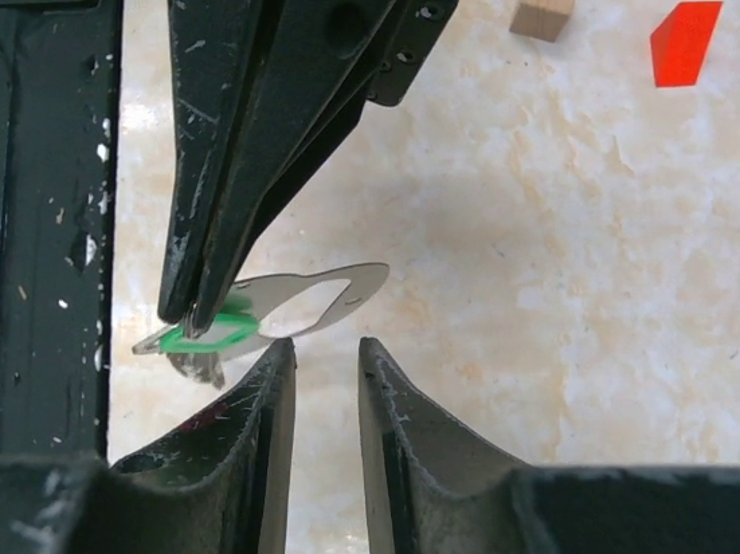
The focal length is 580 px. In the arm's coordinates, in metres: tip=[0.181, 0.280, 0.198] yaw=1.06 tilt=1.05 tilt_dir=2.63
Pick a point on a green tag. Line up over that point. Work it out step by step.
Green tag: at (234, 326)
Where the gripper would land: (332, 369)
Offset right in the picture ≈ -0.028 m
Offset up in the picture ≈ 0.009 m
Picture right, in the arm's axes = (cos(yaw), sin(yaw)) = (cos(1.06), sin(1.06)) = (0.489, 0.872)
Picture up, in the arm's axes = (-sin(yaw), cos(yaw)) = (-0.872, 0.489)
Move = offset right × picture right + offset up × picture up = -0.028 × (0.489, 0.872) + 0.009 × (-0.872, 0.489) = (-0.022, -0.020) m
Target = tip + move = (0.181, 0.280) + (-0.022, -0.020) = (0.159, 0.260) m
Length of the move = √((-0.022)² + (-0.020)²) = 0.030 m
Lined up to begin with (within 0.02 m)? 0.030 ≥ 0.02, so no
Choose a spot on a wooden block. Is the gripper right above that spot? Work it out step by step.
Wooden block: at (545, 4)
Where the gripper would land: (332, 369)
Offset right in the picture ≈ 0.122 m
Offset up in the picture ≈ 0.208 m
Picture right, in the arm's axes = (cos(yaw), sin(yaw)) = (cos(1.06), sin(1.06)) = (0.489, 0.872)
Picture up, in the arm's axes = (-sin(yaw), cos(yaw)) = (-0.872, 0.489)
Move = offset right × picture right + offset up × picture up = 0.122 × (0.489, 0.872) + 0.208 × (-0.872, 0.489) = (-0.122, 0.208) m
Target = tip + move = (0.181, 0.280) + (-0.122, 0.208) = (0.059, 0.488) m
Length of the move = √((-0.122)² + 0.208²) = 0.241 m
Lined up (within 0.02 m)? 0.241 ≥ 0.02, so no
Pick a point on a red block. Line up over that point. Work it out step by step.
Red block: at (680, 38)
Where the gripper would land: (332, 369)
Offset right in the picture ≈ 0.203 m
Offset up in the picture ≈ 0.193 m
Picture right, in the arm's axes = (cos(yaw), sin(yaw)) = (cos(1.06), sin(1.06)) = (0.489, 0.872)
Picture up, in the arm's axes = (-sin(yaw), cos(yaw)) = (-0.872, 0.489)
Move = offset right × picture right + offset up × picture up = 0.203 × (0.489, 0.872) + 0.193 × (-0.872, 0.489) = (-0.069, 0.271) m
Target = tip + move = (0.181, 0.280) + (-0.069, 0.271) = (0.112, 0.551) m
Length of the move = √((-0.069)² + 0.271²) = 0.280 m
Lined up to begin with (within 0.02 m)? 0.280 ≥ 0.02, so no
